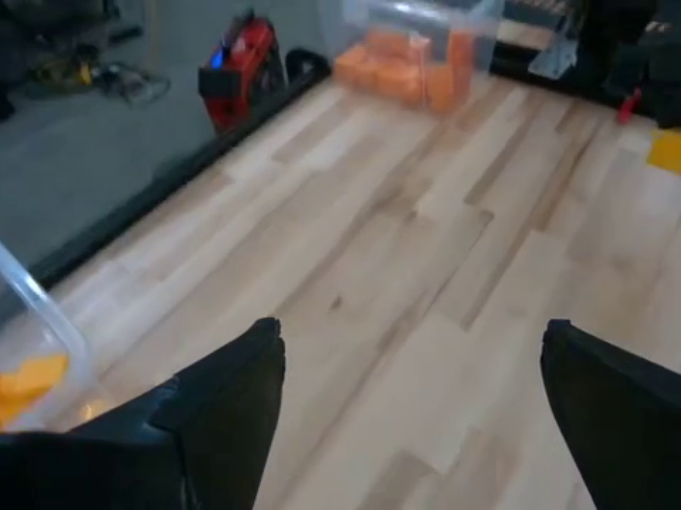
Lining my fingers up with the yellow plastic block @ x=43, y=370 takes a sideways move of 30.1 cm left.
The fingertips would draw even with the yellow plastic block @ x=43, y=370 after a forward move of 24.5 cm.
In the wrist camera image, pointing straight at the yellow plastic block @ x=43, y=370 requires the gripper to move down.
